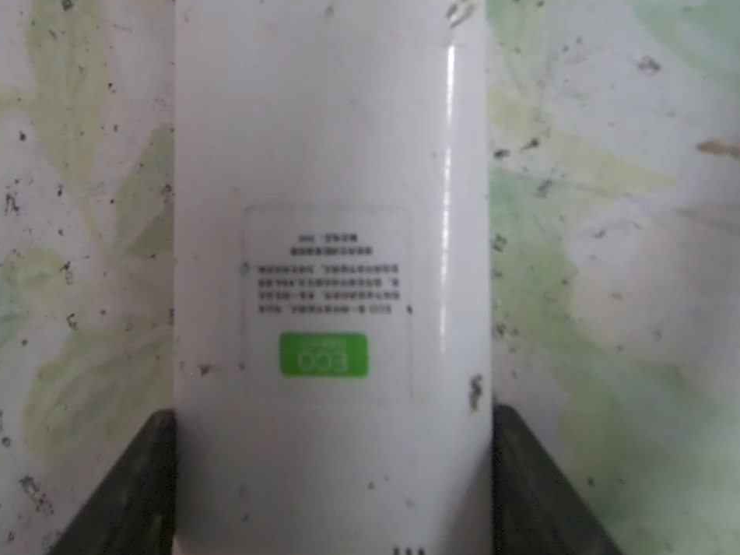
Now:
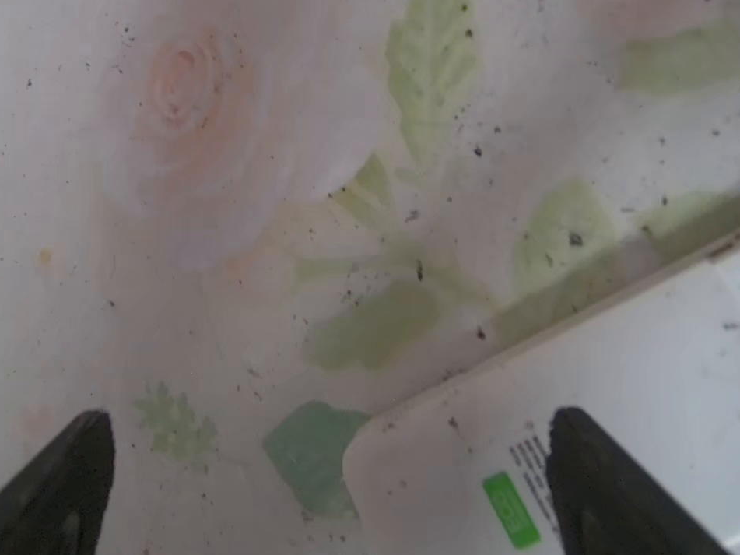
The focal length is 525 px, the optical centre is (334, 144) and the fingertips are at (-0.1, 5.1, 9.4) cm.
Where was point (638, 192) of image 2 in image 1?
out of view
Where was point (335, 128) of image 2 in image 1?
out of view
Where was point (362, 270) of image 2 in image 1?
out of view
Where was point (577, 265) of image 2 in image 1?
[73, 27]
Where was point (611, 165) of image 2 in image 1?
out of view
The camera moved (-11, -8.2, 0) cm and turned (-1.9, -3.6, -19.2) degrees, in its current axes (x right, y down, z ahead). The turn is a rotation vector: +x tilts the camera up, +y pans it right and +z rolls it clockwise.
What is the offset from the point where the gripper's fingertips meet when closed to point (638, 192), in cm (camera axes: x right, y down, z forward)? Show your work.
In image 1: out of view, so can't triangulate
Depth ≈ 13.6 cm
Right of the camera = (x - centre x) × depth / focal length = (638 - 334) × 13.6 / 525 = 7.9 cm
Down from the camera = (y - centre y) × depth / focal length = (192 - 144) × 13.6 / 525 = 1.2 cm
Offset = (right, down, depth) - fingertips = (7.9, 1.2, 13.6) - (-0.1, 5.1, 9.4) = (8.0, -3.9, 4.2) cm
Would closing now pinch that exact spot? no
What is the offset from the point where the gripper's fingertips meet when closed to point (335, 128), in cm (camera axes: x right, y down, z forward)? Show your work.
In image 1: out of view, so can't triangulate
Depth ≈ 16.9 cm
Right of the camera = (x - centre x) × depth / focal length = (335 - 334) × 16.9 / 525 = 0.0 cm
Down from the camera = (y - centre y) × depth / focal length = (128 - 144) × 16.9 / 525 = -0.5 cm
Offset = (right, down, depth) - fingertips = (0.0, -0.5, 16.9) - (-0.1, 5.1, 9.4) = (0.1, -5.6, 7.5) cm
Would closing now pinch that exact spot? no
